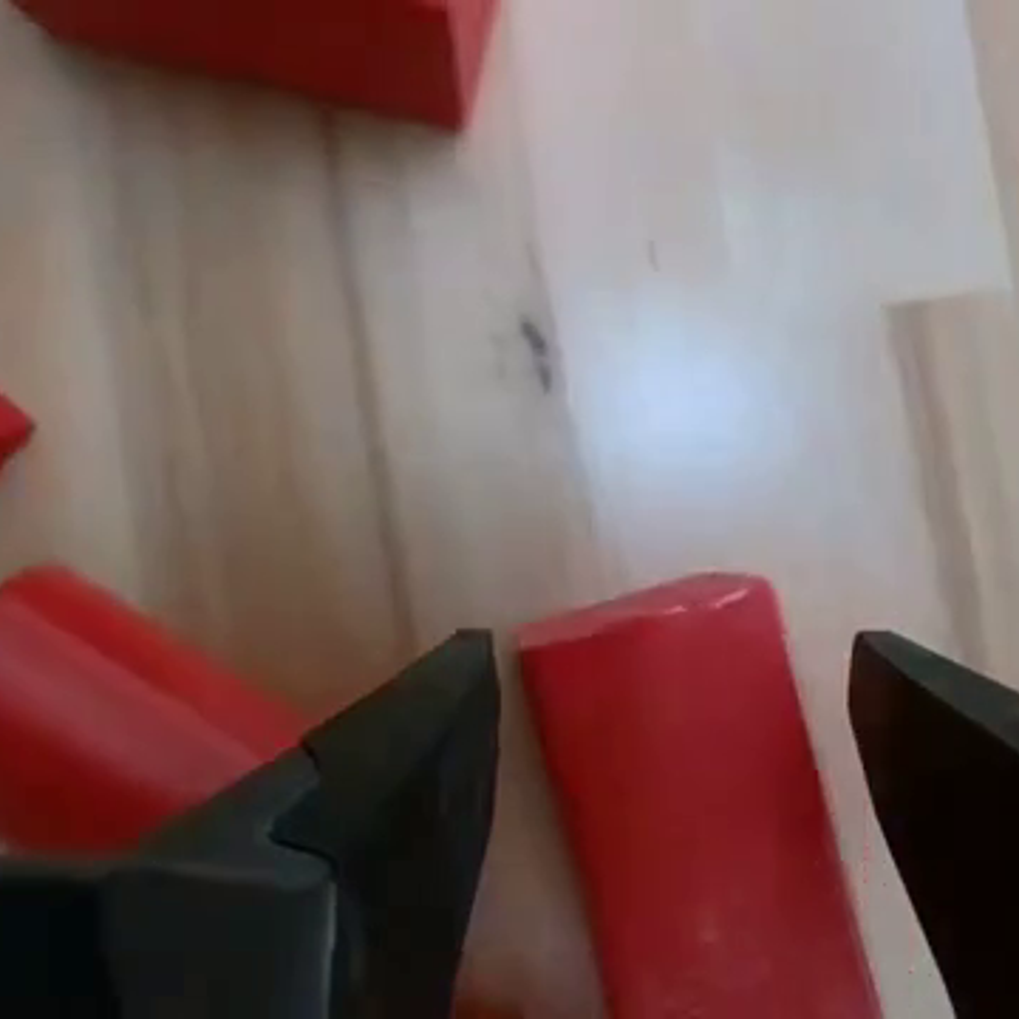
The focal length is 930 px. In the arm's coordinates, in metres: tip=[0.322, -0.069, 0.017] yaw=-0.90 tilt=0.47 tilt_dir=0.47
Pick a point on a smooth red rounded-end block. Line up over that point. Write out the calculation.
Smooth red rounded-end block: pixel (663, 765)
Spot straight below the gripper: (701, 677)
Error right in the image ~ -0.005 m
Error up in the image ~ -0.008 m
Image right, in the arm's axes = (cos(yaw), sin(yaw)) = (cos(-0.90), sin(-0.90)) = (0.622, -0.783)
Image up, in the arm's axes = (-sin(yaw), cos(yaw)) = (0.783, 0.622)
Move = error right * image right + error up * image up = -0.005 * (0.622, -0.783) + (-0.008) * (0.783, 0.622) = (-0.009, -0.001) m
Target = tip + move = (0.322, -0.069) + (-0.009, -0.001) = (0.313, -0.070) m
Distance to move = sqrt((-0.009)**2 + (-0.001)**2) = 0.009 m
Already lined up (within 0.02 m)? 0.009 < 0.02, so yes
